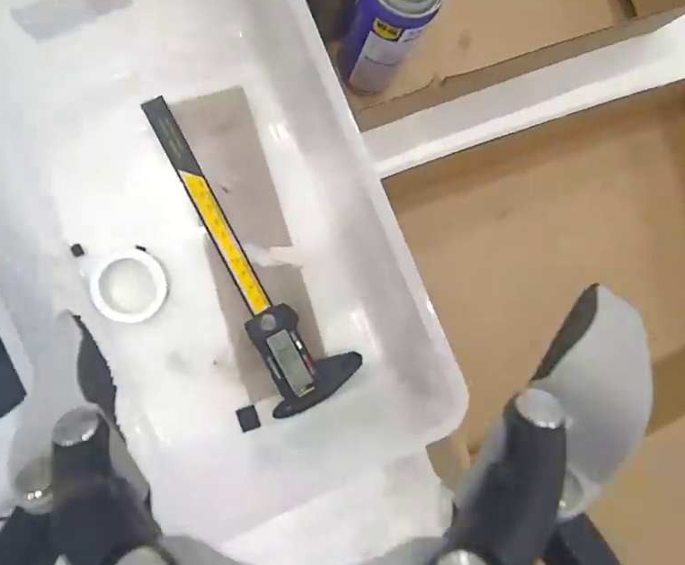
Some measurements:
- depth at point (653, 273) (inches): 14
- camera range to point (425, 228) (inches): 13
- distance point (653, 273) to point (588, 488) (inches): 14
- deeper object, point (588, 488) vs point (227, 459): point (227, 459)
- nearer of point (431, 420) and point (67, 495): point (67, 495)
- measured depth of point (641, 555) (inches): 12
- real distance point (425, 228) to point (431, 420) (inches): 6
